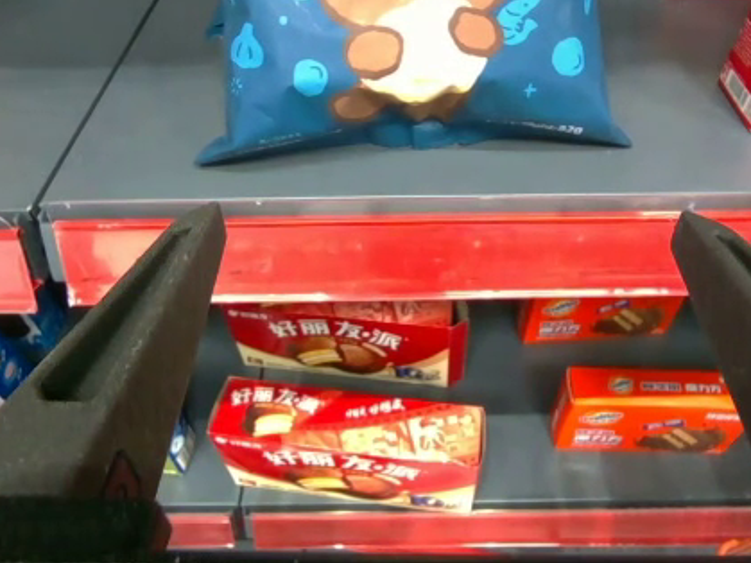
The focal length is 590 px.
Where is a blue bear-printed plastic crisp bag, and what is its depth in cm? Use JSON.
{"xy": [411, 27], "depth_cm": 23.4}
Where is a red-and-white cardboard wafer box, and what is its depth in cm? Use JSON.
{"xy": [339, 443], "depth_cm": 50.0}
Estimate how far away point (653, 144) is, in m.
0.29
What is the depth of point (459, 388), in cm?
64.5
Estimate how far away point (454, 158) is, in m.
0.28
